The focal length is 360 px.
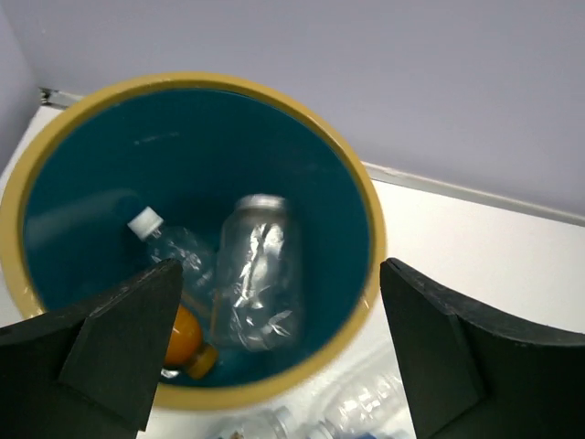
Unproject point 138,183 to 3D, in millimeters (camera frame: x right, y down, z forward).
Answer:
(-154, -40, 349)

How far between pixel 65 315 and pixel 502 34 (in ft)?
1.869

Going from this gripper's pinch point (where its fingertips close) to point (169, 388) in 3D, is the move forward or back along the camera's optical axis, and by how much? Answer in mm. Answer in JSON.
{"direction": "forward", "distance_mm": 35}

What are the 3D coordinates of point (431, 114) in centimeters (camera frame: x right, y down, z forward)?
(22.7, -18.2, 59.1)

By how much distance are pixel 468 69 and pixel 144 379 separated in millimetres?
569

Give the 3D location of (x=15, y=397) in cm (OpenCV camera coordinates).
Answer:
(-4.9, 3.0, 6.2)

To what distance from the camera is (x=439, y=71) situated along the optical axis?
519 millimetres

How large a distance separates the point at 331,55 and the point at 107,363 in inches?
19.98

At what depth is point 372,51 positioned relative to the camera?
0.496 m

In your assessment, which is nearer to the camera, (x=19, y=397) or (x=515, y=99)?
(x=19, y=397)

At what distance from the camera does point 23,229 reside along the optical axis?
19.8cm

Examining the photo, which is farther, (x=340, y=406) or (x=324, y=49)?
(x=324, y=49)

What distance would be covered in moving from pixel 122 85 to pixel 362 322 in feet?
0.818

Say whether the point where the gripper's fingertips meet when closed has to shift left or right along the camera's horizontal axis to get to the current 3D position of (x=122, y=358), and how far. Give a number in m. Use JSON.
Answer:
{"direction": "left", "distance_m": 0.042}

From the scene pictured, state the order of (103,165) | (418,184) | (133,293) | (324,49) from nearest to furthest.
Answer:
(133,293) < (103,165) < (324,49) < (418,184)

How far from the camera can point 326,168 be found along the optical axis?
32.3 centimetres

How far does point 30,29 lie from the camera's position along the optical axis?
0.490 meters

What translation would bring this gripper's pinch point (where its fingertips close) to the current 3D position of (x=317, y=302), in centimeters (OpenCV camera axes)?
(2.6, 5.3, 16.8)

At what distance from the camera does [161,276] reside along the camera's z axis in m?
0.127

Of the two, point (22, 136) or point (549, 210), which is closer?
point (22, 136)

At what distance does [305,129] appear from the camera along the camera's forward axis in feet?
1.040

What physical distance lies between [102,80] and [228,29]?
0.233 meters

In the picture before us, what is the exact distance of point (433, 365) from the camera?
0.309 ft

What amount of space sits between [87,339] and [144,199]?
0.310 metres

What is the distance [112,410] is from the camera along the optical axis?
0.094m

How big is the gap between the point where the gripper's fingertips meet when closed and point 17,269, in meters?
0.142

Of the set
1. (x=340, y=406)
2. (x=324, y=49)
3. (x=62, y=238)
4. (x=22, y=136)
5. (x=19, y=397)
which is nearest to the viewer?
(x=19, y=397)
